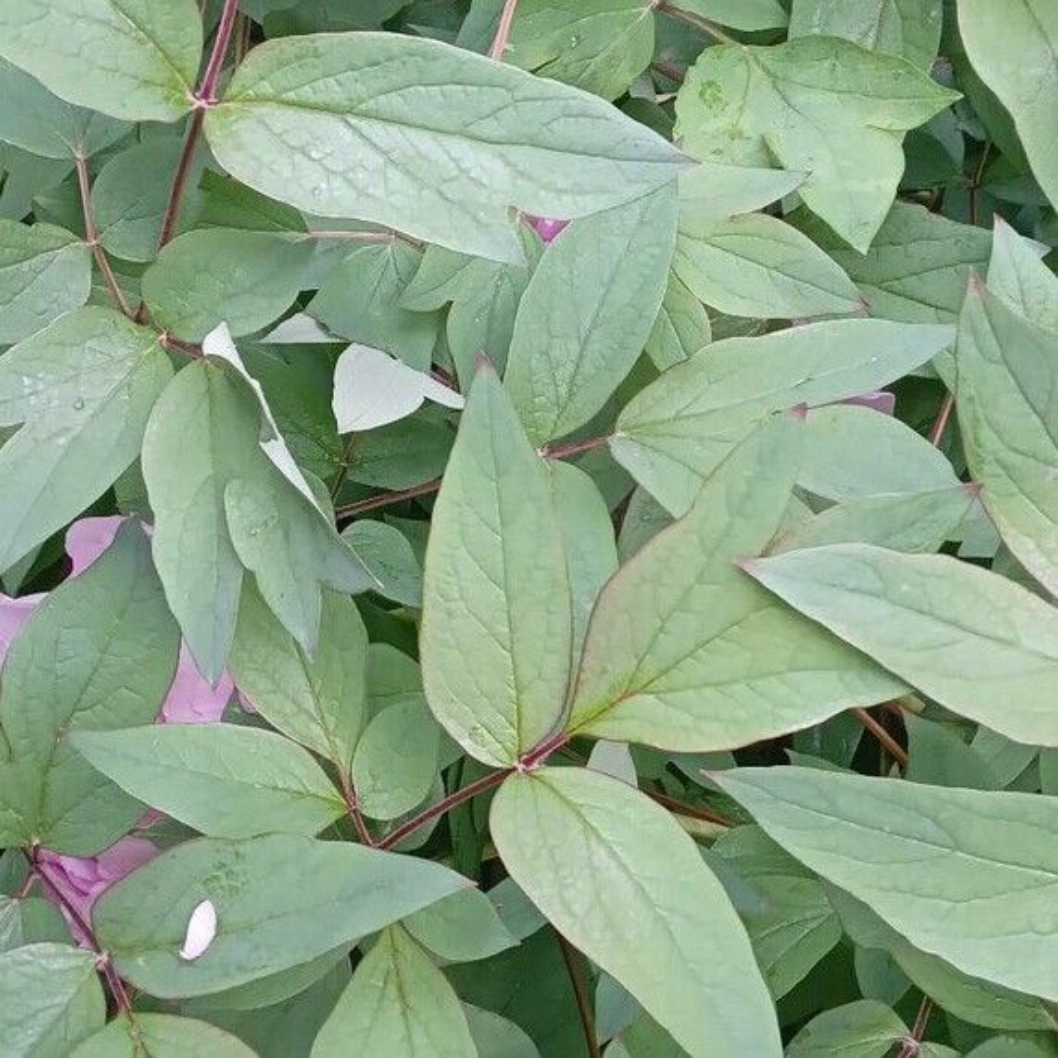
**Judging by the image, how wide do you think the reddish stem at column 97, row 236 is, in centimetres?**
0.3 cm

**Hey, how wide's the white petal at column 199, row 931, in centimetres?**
0.6 cm

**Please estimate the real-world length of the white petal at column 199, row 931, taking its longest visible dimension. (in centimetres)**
1.2 cm

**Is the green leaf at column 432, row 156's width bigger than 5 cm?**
no

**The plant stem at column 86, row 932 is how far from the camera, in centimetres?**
41.4 cm

